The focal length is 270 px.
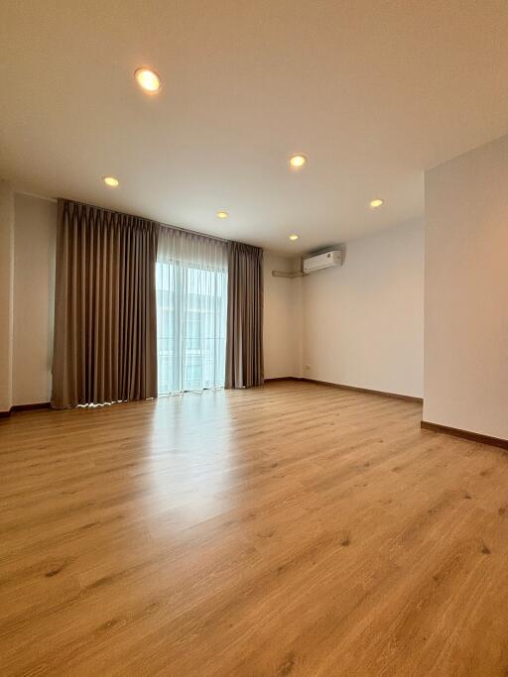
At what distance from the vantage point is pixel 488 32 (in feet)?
4.63

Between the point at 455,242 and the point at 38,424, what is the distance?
4399mm

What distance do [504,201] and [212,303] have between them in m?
3.67

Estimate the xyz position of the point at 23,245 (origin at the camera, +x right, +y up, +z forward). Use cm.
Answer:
(-276, 112, 319)

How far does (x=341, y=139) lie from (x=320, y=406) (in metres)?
2.86

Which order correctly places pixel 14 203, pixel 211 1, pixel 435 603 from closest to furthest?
pixel 435 603 → pixel 211 1 → pixel 14 203

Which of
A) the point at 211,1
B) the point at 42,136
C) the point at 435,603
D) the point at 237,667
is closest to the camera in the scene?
the point at 237,667

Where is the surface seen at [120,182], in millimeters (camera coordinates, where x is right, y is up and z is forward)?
(-1450, 1692, 2895)

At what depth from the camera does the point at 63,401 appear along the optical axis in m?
3.25

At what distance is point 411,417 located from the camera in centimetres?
303

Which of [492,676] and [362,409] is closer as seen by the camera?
[492,676]

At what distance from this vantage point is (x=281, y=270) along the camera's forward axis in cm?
557

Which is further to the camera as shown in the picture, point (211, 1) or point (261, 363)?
point (261, 363)

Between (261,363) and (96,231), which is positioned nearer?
(96,231)

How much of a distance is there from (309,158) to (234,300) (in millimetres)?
2628

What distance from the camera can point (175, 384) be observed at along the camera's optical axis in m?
4.19

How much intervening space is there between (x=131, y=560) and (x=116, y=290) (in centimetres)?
325

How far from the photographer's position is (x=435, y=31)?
4.62ft

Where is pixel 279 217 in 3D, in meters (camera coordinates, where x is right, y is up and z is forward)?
(0.35, 1.70, 3.73)

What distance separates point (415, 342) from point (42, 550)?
427 cm

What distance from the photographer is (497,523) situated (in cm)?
129

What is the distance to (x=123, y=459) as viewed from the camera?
194 centimetres

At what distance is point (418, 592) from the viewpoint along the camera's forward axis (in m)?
0.94
